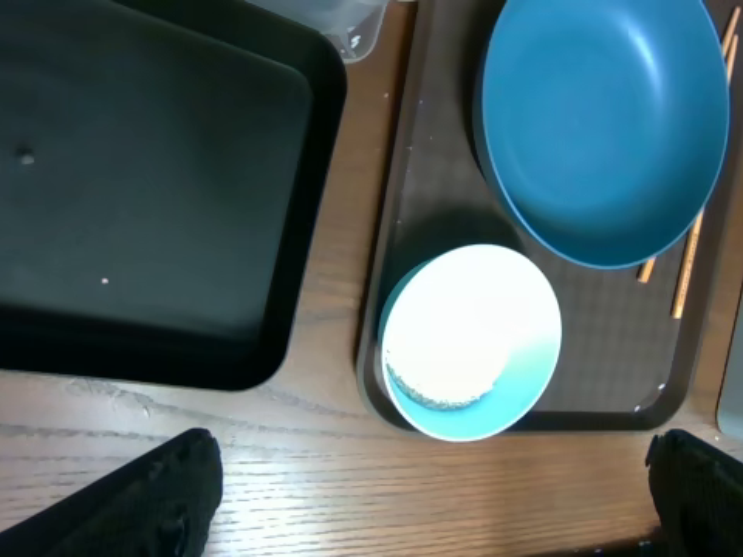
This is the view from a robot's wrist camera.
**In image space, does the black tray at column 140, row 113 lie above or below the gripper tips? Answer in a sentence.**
The black tray at column 140, row 113 appears above the gripper tips in the 2D image.

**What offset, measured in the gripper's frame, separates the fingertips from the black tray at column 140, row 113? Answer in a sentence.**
For the jaws to reach the black tray at column 140, row 113, they need to travel 14.9 cm left, 3.6 cm up and 19.3 cm forward.

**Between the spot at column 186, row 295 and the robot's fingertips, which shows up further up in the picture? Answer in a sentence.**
In the picture, the spot at column 186, row 295 appears further up.

